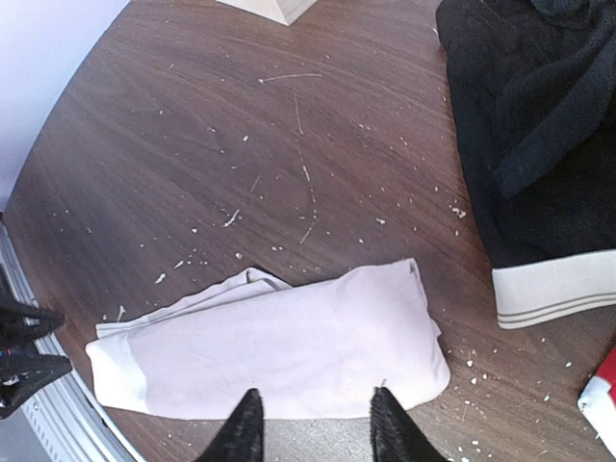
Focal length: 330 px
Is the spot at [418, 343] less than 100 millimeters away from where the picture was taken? nope
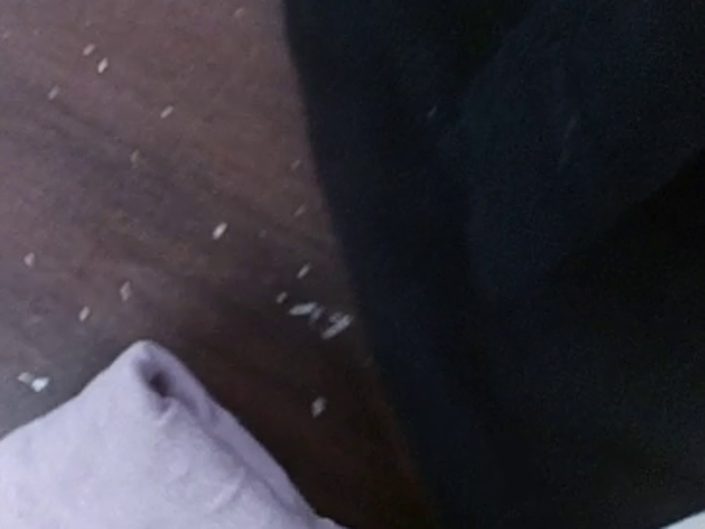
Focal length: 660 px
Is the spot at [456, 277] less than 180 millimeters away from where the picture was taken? yep
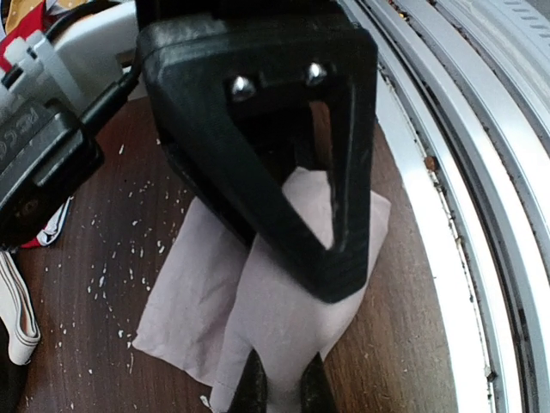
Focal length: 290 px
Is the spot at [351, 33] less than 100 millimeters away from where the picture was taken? yep
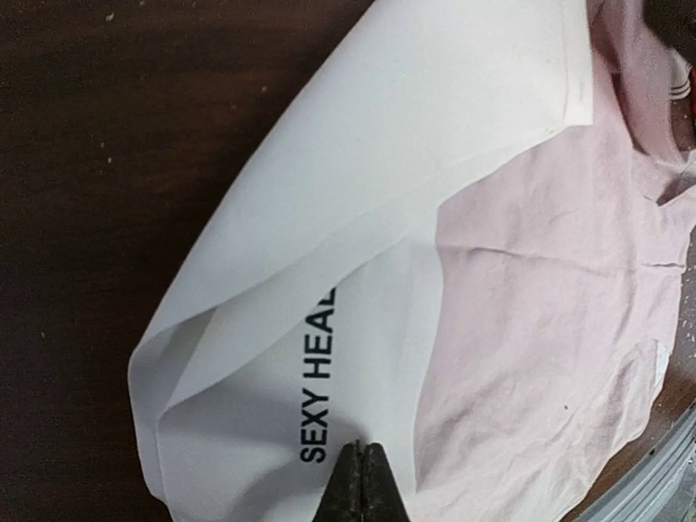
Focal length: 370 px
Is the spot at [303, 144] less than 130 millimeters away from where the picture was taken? yep
